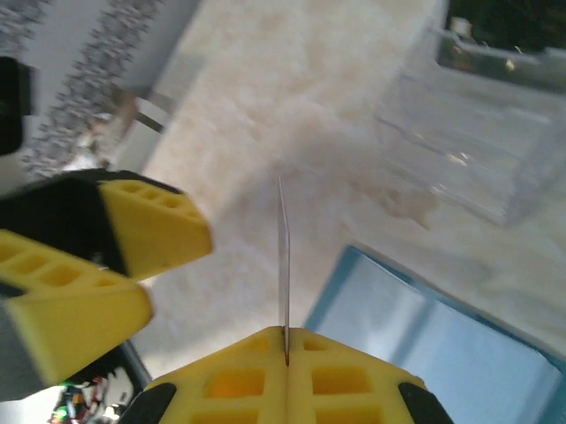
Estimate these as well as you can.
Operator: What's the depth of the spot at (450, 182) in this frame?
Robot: 250 millimeters.
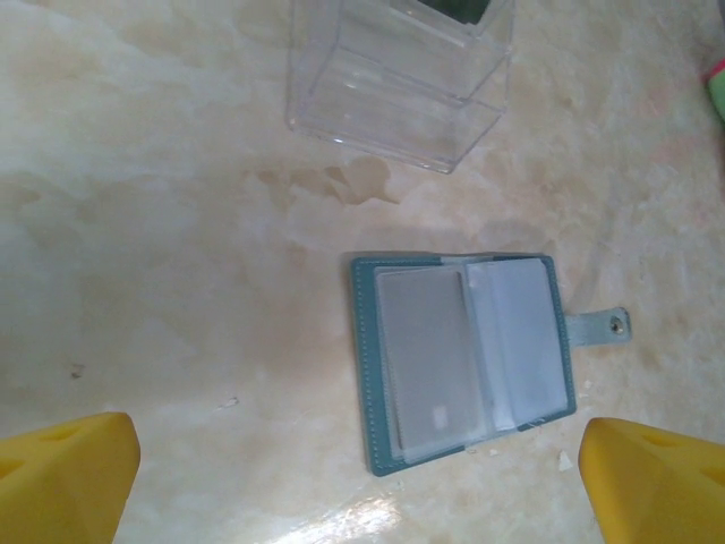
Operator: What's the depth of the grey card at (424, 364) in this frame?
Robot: 227 millimeters.
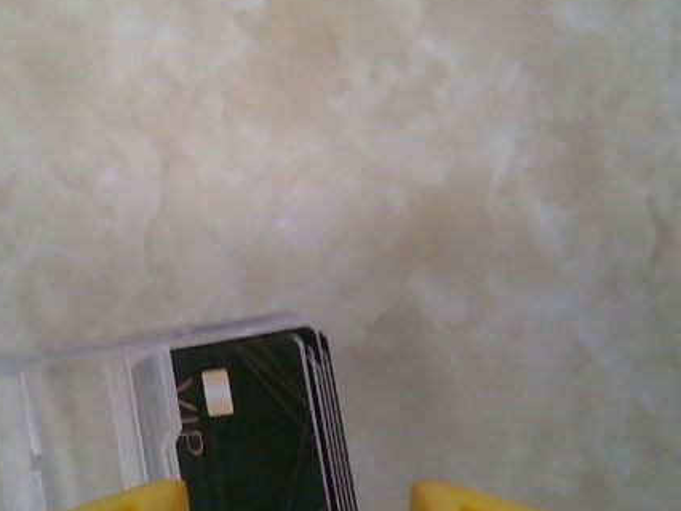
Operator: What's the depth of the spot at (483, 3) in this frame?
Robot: 261 millimeters.
